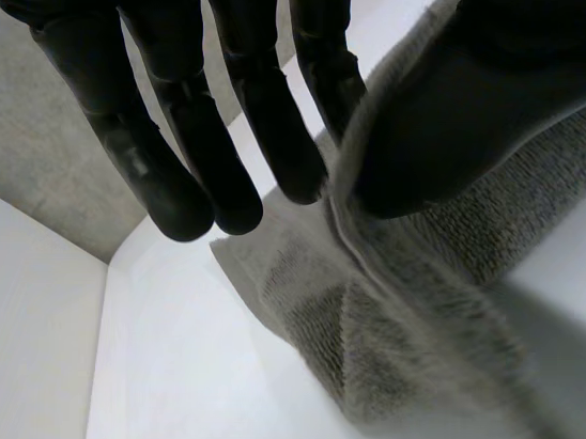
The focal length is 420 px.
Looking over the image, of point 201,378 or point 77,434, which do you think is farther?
point 77,434

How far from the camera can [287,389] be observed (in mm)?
250

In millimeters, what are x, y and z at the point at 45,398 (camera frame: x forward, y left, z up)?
(415, 248, -180)

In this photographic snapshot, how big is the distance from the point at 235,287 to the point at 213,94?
44.0cm

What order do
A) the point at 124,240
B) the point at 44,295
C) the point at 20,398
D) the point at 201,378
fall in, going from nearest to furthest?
1. the point at 201,378
2. the point at 20,398
3. the point at 44,295
4. the point at 124,240

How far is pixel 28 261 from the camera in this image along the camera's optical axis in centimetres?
57.0

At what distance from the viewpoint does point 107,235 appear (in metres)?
0.729

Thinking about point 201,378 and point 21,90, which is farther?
point 21,90

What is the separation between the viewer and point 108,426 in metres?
0.383

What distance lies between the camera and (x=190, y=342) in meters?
0.361

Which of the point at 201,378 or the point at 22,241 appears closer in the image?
the point at 201,378

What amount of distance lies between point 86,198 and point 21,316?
0.854ft

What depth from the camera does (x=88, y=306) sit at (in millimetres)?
583

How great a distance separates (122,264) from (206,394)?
1.357 ft

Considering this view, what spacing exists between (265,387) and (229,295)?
0.113 m

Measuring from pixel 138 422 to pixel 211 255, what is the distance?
0.169 metres

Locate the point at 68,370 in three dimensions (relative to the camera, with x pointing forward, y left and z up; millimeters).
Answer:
(465, 251, -169)

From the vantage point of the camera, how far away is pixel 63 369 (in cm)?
46.1

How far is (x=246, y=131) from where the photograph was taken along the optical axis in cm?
65.0

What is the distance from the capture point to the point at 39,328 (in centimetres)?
48.4

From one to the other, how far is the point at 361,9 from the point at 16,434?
65.4 centimetres

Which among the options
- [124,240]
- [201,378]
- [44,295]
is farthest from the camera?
[124,240]

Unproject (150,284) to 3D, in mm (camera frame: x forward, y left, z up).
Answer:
(513, 174, -80)
